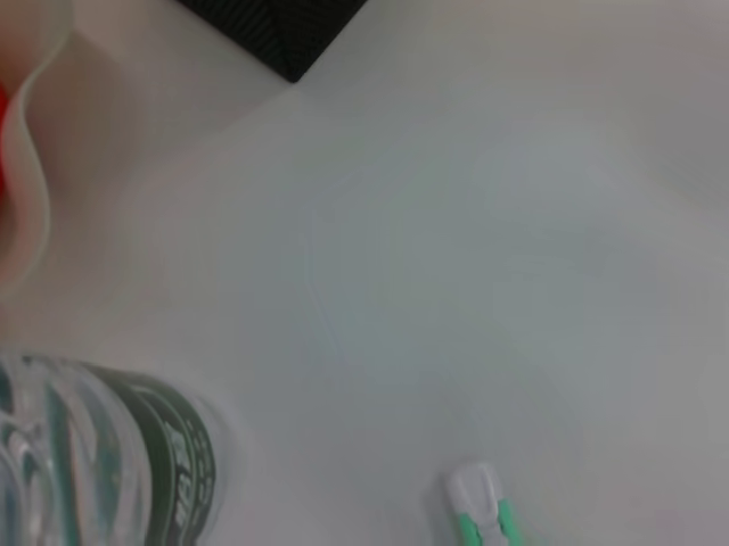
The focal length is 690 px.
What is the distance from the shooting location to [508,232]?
228 millimetres

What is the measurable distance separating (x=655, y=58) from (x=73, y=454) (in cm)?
21.9

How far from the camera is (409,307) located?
0.733 ft

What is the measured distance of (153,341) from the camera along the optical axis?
0.23m

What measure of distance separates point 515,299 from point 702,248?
0.202ft

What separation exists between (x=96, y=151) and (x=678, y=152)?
19.6cm

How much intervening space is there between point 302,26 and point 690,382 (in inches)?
6.44

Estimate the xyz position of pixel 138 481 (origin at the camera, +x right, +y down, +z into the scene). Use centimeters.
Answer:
(-4.2, 4.0, 13.5)

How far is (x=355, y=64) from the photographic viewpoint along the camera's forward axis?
244 mm

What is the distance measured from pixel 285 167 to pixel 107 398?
0.12 meters

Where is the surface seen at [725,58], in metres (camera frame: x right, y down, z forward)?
(0.125, -0.074, 0.238)

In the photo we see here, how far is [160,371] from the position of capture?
8.77 inches

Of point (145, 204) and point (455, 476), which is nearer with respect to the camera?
point (455, 476)

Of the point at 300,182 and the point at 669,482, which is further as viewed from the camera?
the point at 300,182

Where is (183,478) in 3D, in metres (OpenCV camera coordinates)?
(-0.040, 0.046, 0.160)

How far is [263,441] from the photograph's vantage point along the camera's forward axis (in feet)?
0.71

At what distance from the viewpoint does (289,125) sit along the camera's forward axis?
240 mm

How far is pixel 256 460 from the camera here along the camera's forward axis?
21.5 cm

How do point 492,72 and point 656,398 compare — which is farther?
point 492,72

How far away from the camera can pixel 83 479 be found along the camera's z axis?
121 millimetres

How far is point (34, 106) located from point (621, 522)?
235mm
